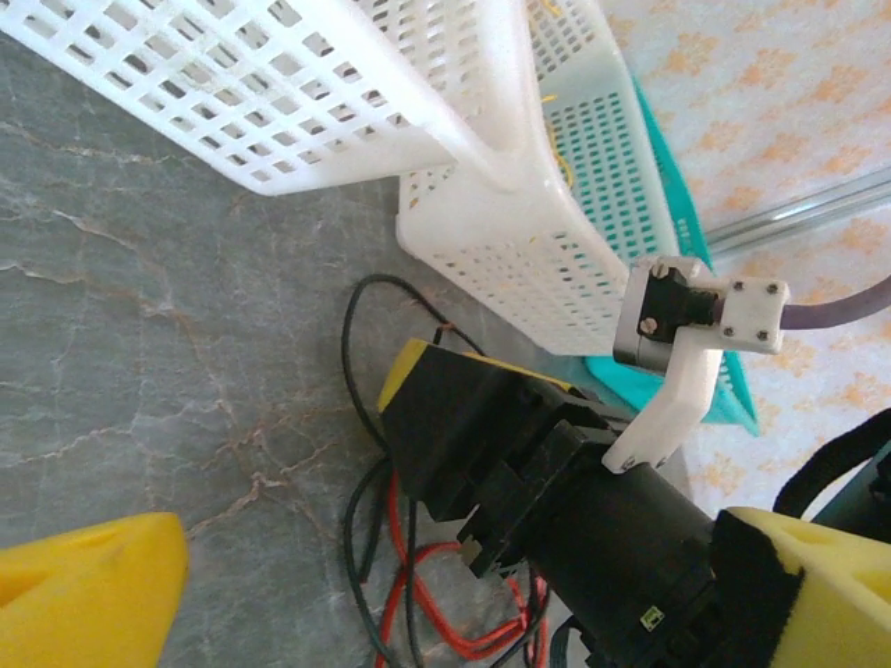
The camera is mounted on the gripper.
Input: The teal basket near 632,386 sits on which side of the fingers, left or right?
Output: My answer: right.
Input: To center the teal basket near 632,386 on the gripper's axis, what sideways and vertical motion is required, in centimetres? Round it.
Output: The gripper should go 17 cm right and 19 cm down.
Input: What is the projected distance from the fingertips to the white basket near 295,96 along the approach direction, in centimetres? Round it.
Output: Something like 10 cm.
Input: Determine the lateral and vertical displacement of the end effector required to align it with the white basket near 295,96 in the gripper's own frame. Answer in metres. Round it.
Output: You'd move 0.04 m left and 0.07 m up.
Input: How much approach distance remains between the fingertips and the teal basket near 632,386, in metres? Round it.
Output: About 0.37 m along the axis.
